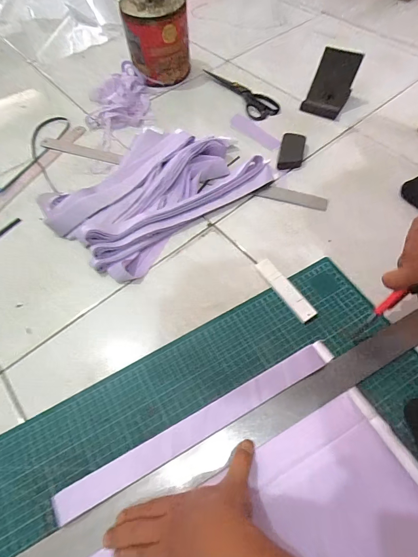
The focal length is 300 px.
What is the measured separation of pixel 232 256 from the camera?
51.4 cm

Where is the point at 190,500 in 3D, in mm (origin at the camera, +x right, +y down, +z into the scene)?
(-18, 223, 304)

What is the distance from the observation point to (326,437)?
36.9 centimetres

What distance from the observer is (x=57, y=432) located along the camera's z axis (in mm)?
384

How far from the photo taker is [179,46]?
2.274ft

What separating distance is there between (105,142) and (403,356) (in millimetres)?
684

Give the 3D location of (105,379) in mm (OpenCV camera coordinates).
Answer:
(-142, 139, 417)

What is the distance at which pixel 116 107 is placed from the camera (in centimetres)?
68.8

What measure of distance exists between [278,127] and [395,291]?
0.462 metres

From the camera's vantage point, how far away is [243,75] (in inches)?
30.20

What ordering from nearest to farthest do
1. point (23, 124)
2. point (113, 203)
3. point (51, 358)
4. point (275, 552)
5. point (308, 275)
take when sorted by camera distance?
point (275, 552)
point (51, 358)
point (308, 275)
point (113, 203)
point (23, 124)

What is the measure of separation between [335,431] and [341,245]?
289mm

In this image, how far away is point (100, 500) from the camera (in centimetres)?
34.1

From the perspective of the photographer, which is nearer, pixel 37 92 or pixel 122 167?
pixel 122 167

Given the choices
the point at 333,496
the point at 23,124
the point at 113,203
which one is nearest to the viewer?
the point at 333,496

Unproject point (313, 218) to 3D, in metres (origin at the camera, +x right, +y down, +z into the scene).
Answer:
(0.189, -0.109, 0.546)

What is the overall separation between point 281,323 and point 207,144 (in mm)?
377

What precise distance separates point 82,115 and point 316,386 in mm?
759

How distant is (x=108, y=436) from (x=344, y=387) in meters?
0.311

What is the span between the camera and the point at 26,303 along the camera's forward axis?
48.1 cm

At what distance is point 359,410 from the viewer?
381 mm

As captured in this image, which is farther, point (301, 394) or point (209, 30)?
point (209, 30)

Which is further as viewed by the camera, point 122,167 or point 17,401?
point 122,167
